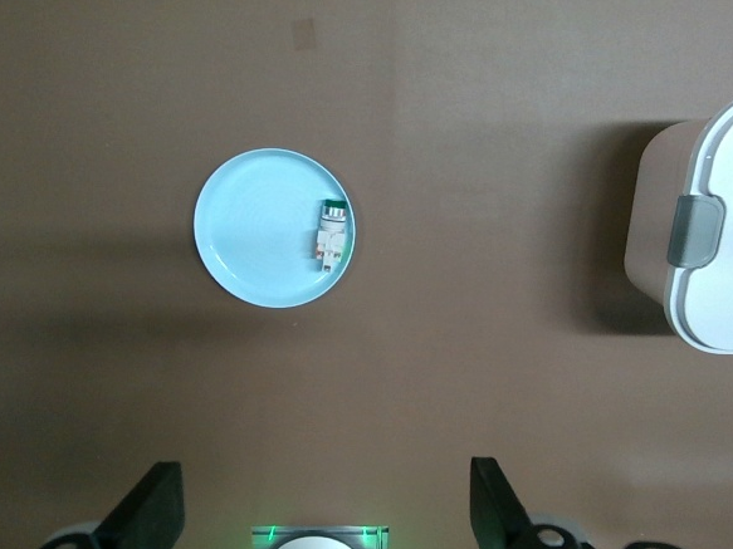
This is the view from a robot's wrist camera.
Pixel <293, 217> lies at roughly five hundred seventy-one millimetres from the camera.
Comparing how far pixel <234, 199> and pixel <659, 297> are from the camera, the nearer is pixel <659, 297>.
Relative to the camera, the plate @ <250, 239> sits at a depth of five hundred seventy-six millimetres.
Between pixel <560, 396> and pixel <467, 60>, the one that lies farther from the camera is pixel <560, 396>.
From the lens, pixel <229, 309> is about six hundred one millimetres away.
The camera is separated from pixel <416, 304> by six hundred five millimetres.
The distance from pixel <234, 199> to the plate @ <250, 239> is fifty millimetres.
